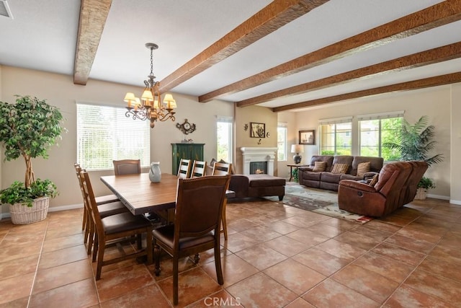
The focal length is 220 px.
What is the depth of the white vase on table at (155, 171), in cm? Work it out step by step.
Endpoints: (155, 162), (155, 183)
True size ≈ 29.0 cm
Size in the image = 183 - 162 = 21 px
Distance = focal length × true size / size in the image = 220 × 29.0 / 21 = 303.8 cm
